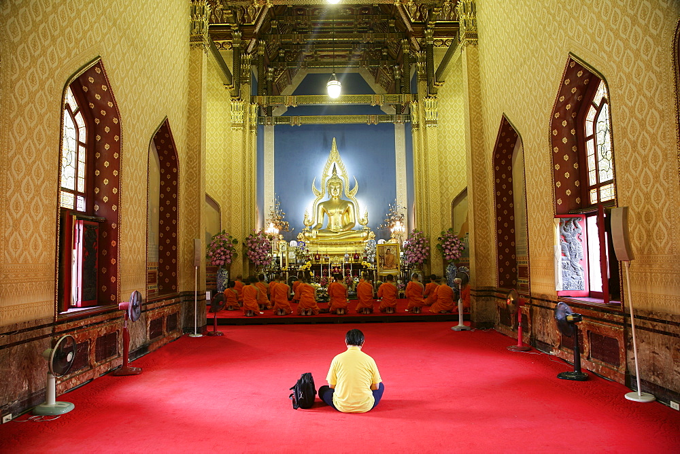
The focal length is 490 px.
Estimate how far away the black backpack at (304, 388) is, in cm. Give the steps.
Opposite edges: (304, 373), (304, 409)
Physical size: about 31.6 cm
Size in the image = 409 - 373 = 36 px
Depth = focal length * physical size / size in the image = 490 * 31.6 / 36 = 430.1 cm
